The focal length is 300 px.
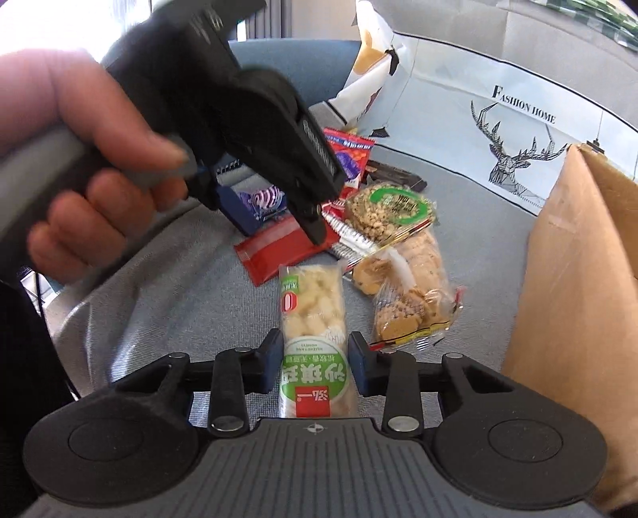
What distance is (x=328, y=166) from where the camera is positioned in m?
0.139

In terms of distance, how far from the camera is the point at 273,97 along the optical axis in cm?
10.8

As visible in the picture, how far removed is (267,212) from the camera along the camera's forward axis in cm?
27.1

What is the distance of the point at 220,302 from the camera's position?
0.698 ft

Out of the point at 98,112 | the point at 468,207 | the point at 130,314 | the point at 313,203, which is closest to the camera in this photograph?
the point at 98,112

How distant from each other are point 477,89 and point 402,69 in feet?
0.490

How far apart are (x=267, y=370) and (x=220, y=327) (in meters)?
0.115

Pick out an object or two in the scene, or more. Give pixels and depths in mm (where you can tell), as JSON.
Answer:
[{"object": "green label", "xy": [313, 339], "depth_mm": 124}, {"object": "open cardboard box", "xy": [578, 279]}]

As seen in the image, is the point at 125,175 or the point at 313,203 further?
the point at 313,203

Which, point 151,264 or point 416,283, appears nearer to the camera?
point 416,283

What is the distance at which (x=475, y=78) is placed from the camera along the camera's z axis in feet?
1.335

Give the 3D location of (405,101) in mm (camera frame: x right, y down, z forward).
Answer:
(170, -318, 484)

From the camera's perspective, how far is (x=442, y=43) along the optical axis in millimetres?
407

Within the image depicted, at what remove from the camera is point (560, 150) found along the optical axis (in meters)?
0.357

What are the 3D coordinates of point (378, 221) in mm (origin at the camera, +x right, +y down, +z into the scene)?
(55, -41, 258)

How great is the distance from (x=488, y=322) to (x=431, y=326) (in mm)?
82

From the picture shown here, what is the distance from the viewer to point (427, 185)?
1.153 ft

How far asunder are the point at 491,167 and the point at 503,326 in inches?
12.80
